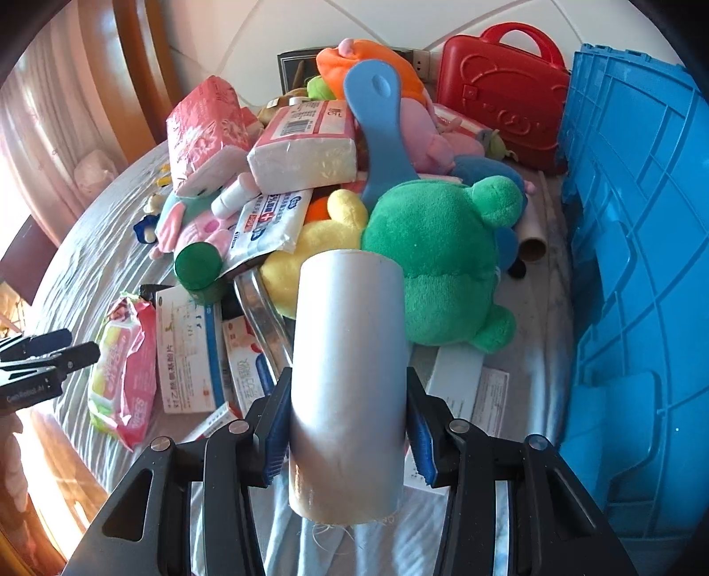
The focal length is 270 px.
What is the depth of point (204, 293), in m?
0.194
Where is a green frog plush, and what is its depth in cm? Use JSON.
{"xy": [434, 262], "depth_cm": 15.4}
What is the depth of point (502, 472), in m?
0.061
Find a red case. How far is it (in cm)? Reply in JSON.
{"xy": [501, 93], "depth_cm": 30.5}
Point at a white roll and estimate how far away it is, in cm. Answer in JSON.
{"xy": [350, 355], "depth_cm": 8.8}
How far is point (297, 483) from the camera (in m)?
0.081
